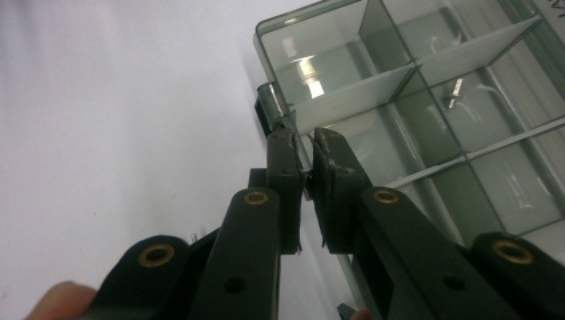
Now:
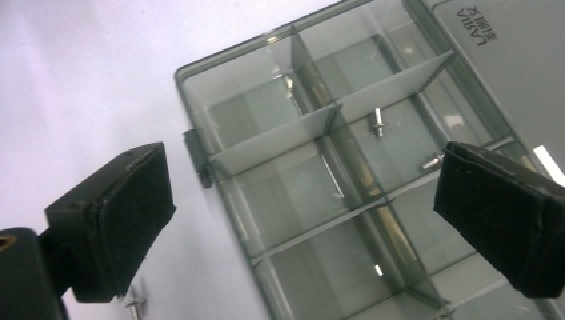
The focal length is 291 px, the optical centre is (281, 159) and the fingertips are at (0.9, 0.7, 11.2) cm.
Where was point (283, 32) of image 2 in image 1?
out of view
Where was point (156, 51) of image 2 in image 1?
[221, 13]
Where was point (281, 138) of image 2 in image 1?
[355, 97]
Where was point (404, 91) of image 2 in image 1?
[473, 62]
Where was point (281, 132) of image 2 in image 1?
[358, 89]
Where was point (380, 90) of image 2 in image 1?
[456, 55]
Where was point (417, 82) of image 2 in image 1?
[489, 52]
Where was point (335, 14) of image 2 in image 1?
out of view
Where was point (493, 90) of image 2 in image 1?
out of view
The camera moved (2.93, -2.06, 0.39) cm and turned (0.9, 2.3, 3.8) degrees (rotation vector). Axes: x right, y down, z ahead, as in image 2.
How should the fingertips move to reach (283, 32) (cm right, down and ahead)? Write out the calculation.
Match in image 1: out of view, so can't triangulate
Depth by eye ≈ 14.7 cm
Right of the camera = (x - centre x) * depth / focal length = (283 - 281) * 14.7 / 291 = 0.1 cm
Down from the camera = (y - centre y) * depth / focal length = (32 - 159) * 14.7 / 291 = -6.4 cm
From the fingertips = (right, down, depth) - fingertips = (0.1, -6.4, 14.7) - (0.9, 0.7, 11.2) = (-0.8, -7.1, 3.5) cm
If I closed now, would that point be between the fingertips? no
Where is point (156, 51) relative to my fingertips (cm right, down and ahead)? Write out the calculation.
Match in image 1: (221, 13)
Lens distortion: small
Corrected for the turn = (221, 13) rotated by (-0.9, -2.3, -3.8) degrees = (200, 22)
Disparity in x = 200 - 156 = 44 px
Pixels from centre = 200 - 281 = -81 px
Depth = (focal length * move right - pixels from centre * move ahead) / disparity = (291 * 2.93 - (-81) * 0.39) / 44 = (852.63 - (-31.59)) / 44 = 884.22 / 44 = 20.1 cm
Right of the camera ≈ -8.7 cm
Down from the camera ≈ -7.6 cm
From the fingertips = (right, down, depth) - fingertips = (-8.7, -7.6, 20.1) - (0.9, 0.7, 11.2) = (-9.6, -8.3, 8.9) cm
If I closed now, would that point be between the fingertips? no
